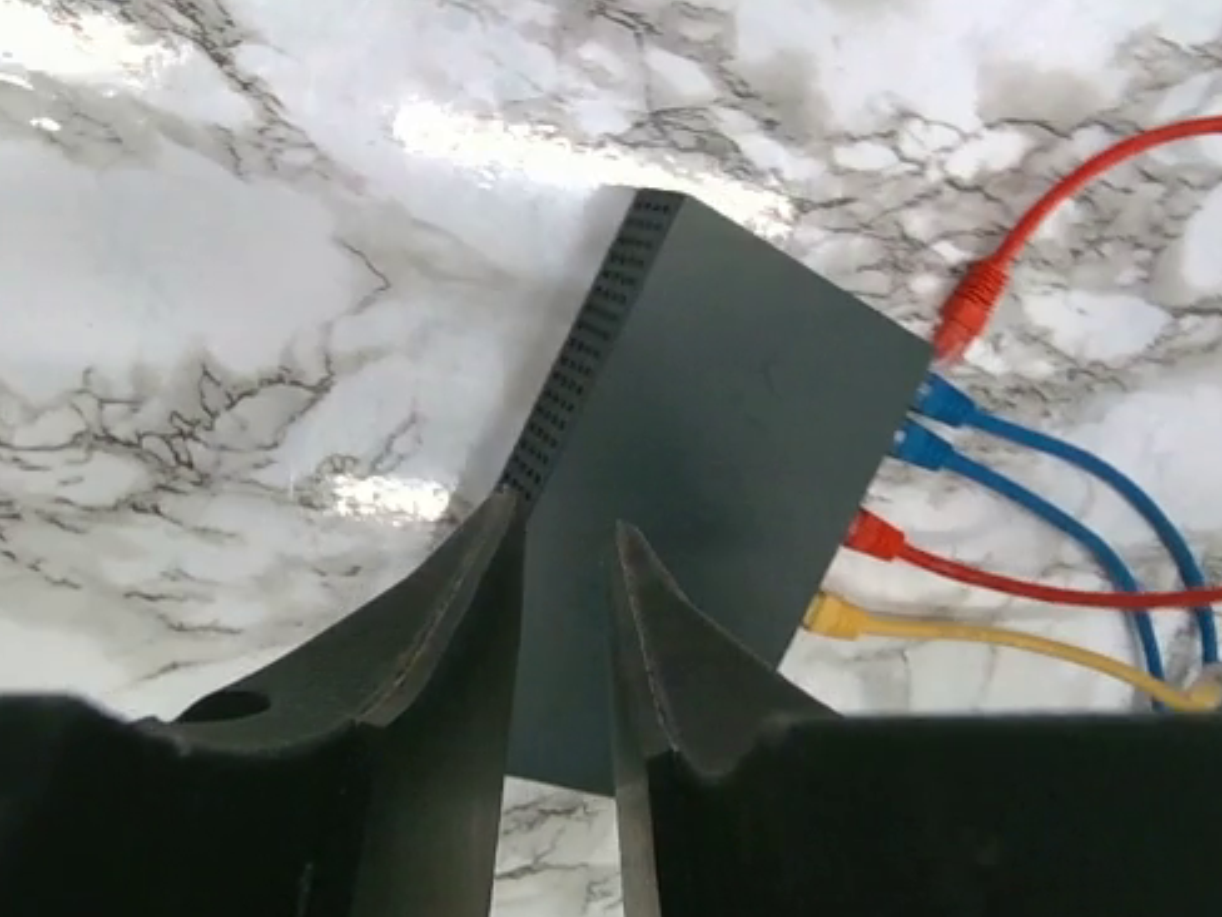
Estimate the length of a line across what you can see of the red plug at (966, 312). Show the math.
True size ~ 3.6 cm
Edges: (941, 359), (995, 259)
Size in pixels = sqrt((995 - 941)**2 + (359 - 259)**2) = 114 px
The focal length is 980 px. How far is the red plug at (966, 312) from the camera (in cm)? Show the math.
Depth = focal length * true size / size in pixels = 980 * 3.6 / 114 = 30.9 cm
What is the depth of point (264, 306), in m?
0.23
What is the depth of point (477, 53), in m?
0.24
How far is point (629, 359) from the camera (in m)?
0.24
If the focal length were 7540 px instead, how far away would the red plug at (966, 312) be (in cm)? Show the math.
Depth = focal length * true size / size in pixels = 7540 * 3.6 / 114 = 238.1 cm
